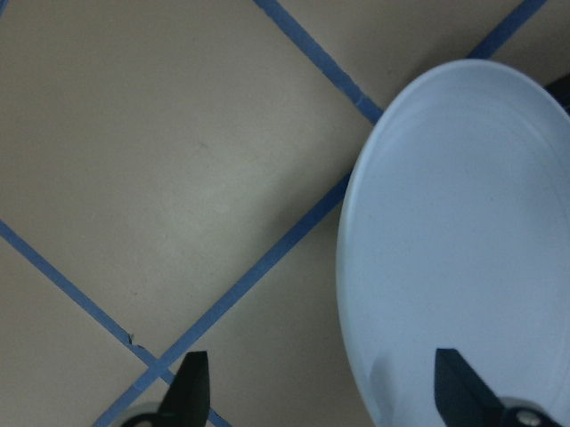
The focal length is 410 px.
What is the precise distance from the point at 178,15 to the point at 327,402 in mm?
277

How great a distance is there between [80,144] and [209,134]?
0.086 meters

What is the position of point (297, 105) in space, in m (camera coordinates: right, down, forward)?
(0.006, -0.067, 0.252)

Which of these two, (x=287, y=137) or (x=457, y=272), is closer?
(x=457, y=272)

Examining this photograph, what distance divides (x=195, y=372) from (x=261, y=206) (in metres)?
0.149

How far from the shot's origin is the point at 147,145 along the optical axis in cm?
26.5

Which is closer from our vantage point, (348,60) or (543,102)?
(543,102)

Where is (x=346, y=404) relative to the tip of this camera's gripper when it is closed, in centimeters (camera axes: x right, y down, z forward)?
(3.1, 8.0, 13.8)

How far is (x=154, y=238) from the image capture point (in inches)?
11.00

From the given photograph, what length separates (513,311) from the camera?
22.6cm

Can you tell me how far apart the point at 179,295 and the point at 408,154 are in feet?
0.605

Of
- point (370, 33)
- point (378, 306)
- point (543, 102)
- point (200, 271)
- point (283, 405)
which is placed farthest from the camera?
point (283, 405)

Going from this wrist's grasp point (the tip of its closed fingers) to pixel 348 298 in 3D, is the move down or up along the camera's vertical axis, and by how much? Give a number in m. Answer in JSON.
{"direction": "up", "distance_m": 0.025}

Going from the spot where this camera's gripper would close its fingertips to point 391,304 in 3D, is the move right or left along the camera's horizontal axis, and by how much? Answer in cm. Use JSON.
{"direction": "right", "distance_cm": 3.4}

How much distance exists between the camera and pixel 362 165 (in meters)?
0.153

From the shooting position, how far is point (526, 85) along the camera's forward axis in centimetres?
19.9

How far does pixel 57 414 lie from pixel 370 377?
0.272 meters

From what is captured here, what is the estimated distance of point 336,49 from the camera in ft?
0.798

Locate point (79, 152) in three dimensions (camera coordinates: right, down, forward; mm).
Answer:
(-135, -41, 269)

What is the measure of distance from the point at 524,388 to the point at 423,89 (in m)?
0.169

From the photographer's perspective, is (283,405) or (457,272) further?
(283,405)

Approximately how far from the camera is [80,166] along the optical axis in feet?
0.891

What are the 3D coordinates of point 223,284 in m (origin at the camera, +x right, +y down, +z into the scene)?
(-0.043, 0.047, 0.283)

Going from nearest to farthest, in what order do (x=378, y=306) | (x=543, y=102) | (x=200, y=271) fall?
(x=378, y=306)
(x=543, y=102)
(x=200, y=271)

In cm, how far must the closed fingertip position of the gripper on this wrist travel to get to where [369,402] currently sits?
2.7

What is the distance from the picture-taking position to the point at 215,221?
0.273 meters

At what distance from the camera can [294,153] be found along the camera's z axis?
0.259 meters
